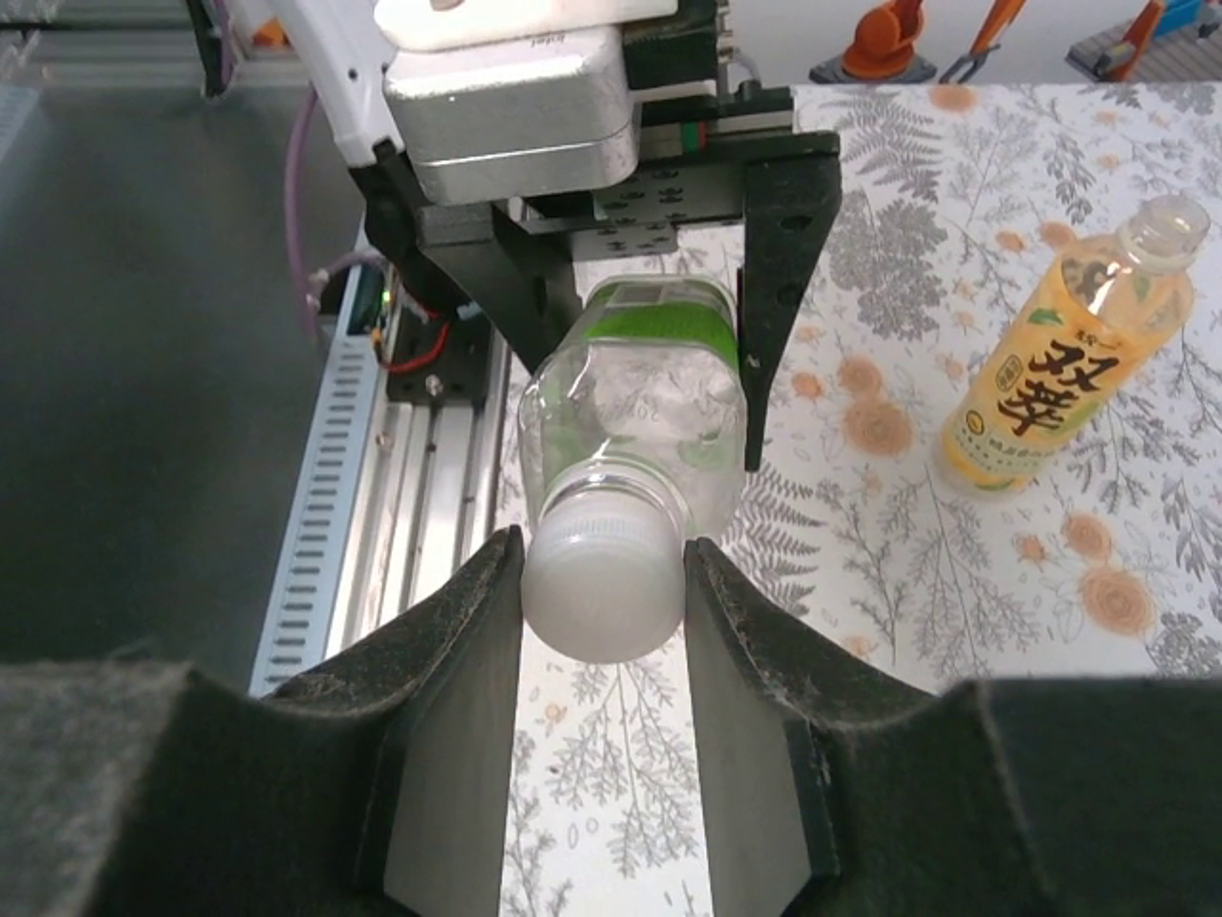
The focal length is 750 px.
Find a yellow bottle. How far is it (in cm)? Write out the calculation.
Location: (1114, 297)
Endpoints: (1032, 299), (1119, 384)
Span in the image = √((1119 − 1032)² + (384 − 299)²) = 122 px
Actual span ≈ 5.9 cm
Depth = focal length × actual span ÷ span in the image = 750 × 5.9 ÷ 122 = 36.3 cm
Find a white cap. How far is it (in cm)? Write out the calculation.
Location: (604, 587)
Endpoints: (603, 491), (603, 663)
Span in the image = 663 − 491 = 172 px
Actual span ≈ 3.4 cm
Depth = focal length × actual span ÷ span in the image = 750 × 3.4 ÷ 172 = 14.8 cm
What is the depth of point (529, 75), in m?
0.123
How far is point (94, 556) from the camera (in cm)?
47.6
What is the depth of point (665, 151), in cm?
18.1
